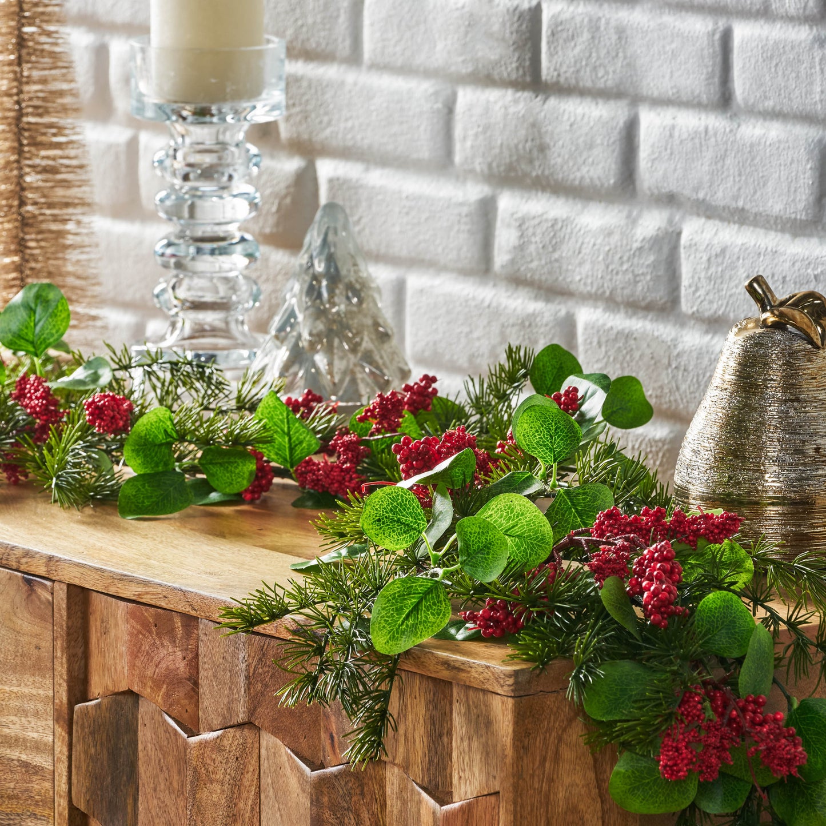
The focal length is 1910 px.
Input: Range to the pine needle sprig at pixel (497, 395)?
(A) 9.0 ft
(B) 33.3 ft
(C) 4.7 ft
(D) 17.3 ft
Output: (C)
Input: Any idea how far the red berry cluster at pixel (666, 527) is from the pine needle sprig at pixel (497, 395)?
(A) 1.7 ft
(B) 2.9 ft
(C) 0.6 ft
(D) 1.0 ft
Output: (D)
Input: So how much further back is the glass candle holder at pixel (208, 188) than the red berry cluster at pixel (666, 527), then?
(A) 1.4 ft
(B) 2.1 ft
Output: (A)
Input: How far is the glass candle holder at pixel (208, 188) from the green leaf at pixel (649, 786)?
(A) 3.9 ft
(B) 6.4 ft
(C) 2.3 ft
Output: (C)
